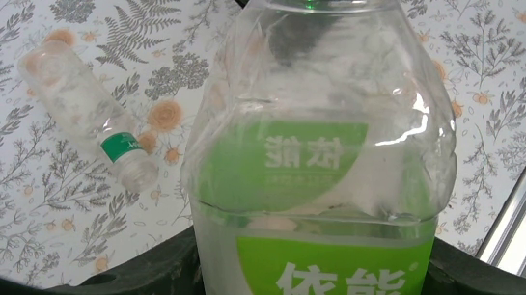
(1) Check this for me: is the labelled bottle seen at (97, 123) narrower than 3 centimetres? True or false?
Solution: false
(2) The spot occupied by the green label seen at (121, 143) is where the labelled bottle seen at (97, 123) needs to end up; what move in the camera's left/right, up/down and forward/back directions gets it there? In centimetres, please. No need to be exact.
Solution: right: 4 centimetres, then down: 2 centimetres, then back: 2 centimetres
